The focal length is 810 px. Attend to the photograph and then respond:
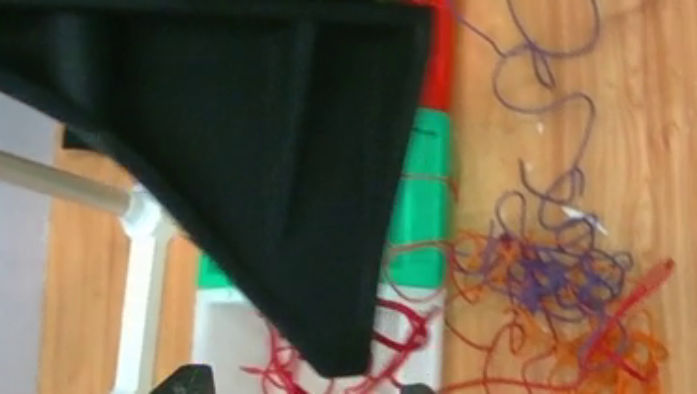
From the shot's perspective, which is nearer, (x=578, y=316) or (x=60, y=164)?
(x=578, y=316)

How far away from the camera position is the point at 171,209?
0.149 meters

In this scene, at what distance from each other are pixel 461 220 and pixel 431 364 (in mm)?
108

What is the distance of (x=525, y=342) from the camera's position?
0.519m

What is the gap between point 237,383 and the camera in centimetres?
59.9

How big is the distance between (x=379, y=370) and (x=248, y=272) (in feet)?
1.352

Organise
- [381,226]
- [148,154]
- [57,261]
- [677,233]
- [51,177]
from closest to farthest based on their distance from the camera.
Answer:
[148,154] → [381,226] → [677,233] → [51,177] → [57,261]

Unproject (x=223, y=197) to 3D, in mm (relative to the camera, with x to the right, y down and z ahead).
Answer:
(-24, 0, 155)

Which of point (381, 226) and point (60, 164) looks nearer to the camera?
point (381, 226)

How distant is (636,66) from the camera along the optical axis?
1.715ft

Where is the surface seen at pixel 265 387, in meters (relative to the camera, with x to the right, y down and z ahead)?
(-0.066, 0.148, 0.617)

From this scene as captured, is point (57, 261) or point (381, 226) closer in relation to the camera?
point (381, 226)

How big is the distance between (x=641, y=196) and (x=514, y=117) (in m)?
0.106

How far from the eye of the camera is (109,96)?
13.9 centimetres

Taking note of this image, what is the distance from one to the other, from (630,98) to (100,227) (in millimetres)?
528

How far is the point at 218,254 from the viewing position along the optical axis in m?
0.157

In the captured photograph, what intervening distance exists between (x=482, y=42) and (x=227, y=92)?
0.468 meters

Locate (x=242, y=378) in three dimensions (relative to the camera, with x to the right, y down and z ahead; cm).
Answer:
(-8.1, 13.8, 60.4)

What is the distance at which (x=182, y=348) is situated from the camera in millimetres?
706

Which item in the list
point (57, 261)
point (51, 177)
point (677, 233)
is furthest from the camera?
point (57, 261)

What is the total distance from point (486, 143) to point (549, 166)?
2.03 inches

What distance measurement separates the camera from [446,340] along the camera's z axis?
552 mm

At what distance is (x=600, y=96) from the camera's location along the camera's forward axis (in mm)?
532
